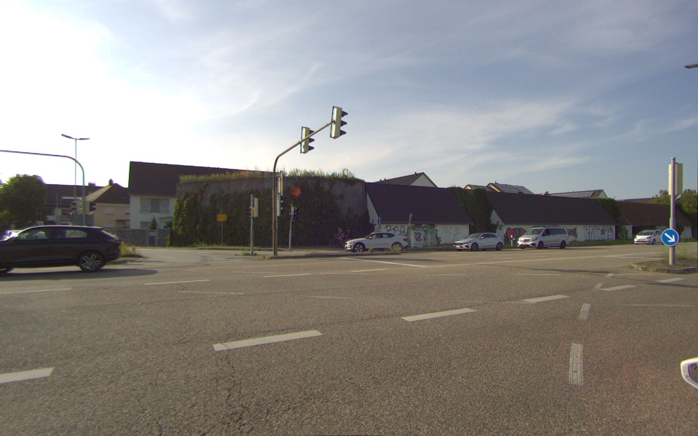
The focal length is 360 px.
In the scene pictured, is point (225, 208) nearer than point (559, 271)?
No

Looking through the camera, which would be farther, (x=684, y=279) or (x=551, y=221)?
(x=551, y=221)

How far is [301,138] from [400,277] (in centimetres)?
938

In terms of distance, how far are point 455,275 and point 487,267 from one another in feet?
8.68

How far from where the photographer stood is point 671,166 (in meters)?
13.2

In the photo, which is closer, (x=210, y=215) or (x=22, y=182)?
(x=210, y=215)

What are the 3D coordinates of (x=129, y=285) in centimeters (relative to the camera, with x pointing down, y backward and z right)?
(141, -809, -501)

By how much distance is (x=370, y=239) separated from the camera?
83.3 feet

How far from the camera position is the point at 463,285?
858cm

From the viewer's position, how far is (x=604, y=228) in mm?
56222

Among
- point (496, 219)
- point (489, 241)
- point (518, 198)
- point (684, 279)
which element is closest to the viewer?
point (684, 279)

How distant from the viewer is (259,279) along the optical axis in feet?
30.0

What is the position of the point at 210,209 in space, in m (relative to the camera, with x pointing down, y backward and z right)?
(-1.08, -34.91, -13.80)

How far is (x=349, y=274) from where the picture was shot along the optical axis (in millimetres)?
10316

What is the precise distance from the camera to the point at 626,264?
12756mm

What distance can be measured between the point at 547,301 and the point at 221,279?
7.46 metres

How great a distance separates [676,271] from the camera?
11.3 metres

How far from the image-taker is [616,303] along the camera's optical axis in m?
6.80

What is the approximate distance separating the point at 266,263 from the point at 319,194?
67.6ft

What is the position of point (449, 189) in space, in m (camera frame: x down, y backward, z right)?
(-3.59, -42.71, 11.67)

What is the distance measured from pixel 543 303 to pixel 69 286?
9997mm

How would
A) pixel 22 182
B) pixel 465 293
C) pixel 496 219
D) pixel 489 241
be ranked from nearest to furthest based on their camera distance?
1. pixel 465 293
2. pixel 489 241
3. pixel 496 219
4. pixel 22 182

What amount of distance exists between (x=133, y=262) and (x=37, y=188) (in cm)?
6598
